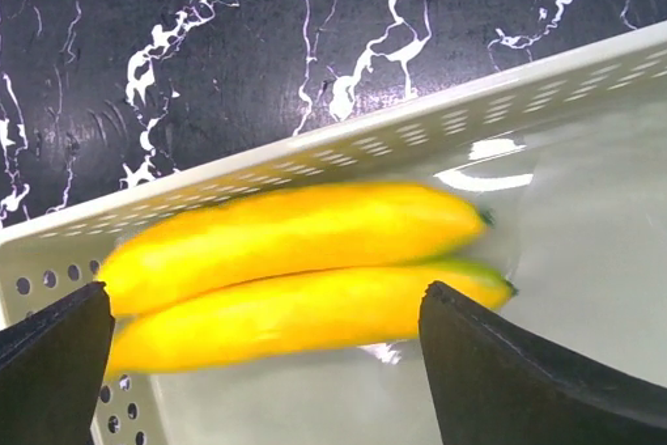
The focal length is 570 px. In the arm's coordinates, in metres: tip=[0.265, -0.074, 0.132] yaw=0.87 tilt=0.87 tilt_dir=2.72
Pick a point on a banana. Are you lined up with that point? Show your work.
Banana: pixel (338, 225)
Going straight down, the gripper lands at: (320, 262)
Offset right in the picture: about 0.008 m
Offset up in the picture: about 0.014 m
Picture right, in the arm's axes = (cos(yaw), sin(yaw)) = (cos(0.87), sin(0.87)) = (0.645, 0.764)
Picture up, in the arm's axes = (-sin(yaw), cos(yaw)) = (-0.764, 0.645)
Move = offset right * picture right + offset up * picture up = 0.008 * (0.645, 0.764) + 0.014 * (-0.764, 0.645) = (-0.006, 0.015) m
Goal = tip + move = (0.265, -0.074) + (-0.006, 0.015) = (0.259, -0.059) m
Length of the move = sqrt((-0.006)^2 + 0.015^2) = 0.016 m
Lined up (within 0.02 m)? 0.016 < 0.02, so yes
